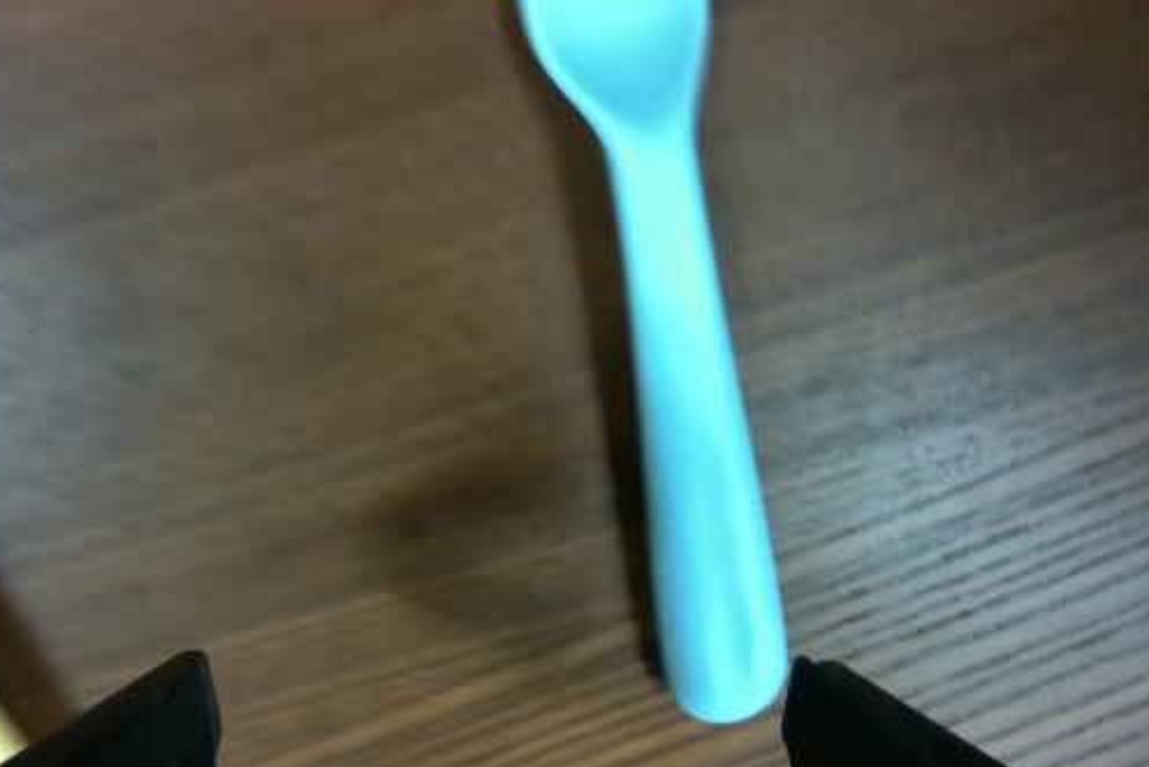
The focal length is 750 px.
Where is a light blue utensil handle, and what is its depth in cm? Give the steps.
Position in the image: (721, 617)
Edges: (651, 132), (735, 722)
Apparent size = √((735 − 651)² + (722 − 132)²) = 596 px
True size ≈ 10.5 cm
Depth = focal length × true size / apparent size = 750 × 10.5 / 596 = 13.2 cm
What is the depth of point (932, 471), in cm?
13.8
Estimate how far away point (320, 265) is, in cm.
11.4
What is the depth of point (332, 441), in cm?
12.2
